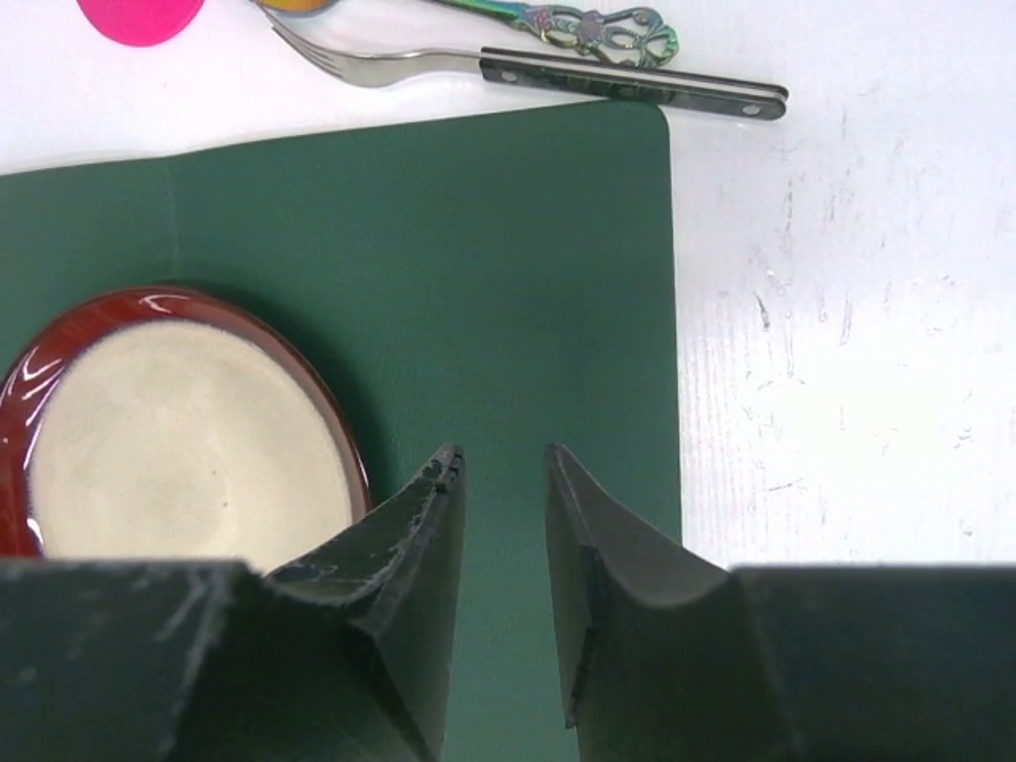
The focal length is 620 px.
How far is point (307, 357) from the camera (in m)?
0.28
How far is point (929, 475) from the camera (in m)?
0.23
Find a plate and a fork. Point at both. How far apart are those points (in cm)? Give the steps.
Plate: pixel (170, 432), depth ≈ 28.4 cm
Fork: pixel (686, 91), depth ≈ 22.7 cm
Difference in the image plane ≈ 25.8 cm
Depth difference = 28.4 - 22.7 = 5.7 cm
Straight-line distance = sqrt(difference in the image plane^2 + depth difference^2) = sqrt(25.8^2 + 5.7^2) = 26.4 cm
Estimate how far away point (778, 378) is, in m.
0.24
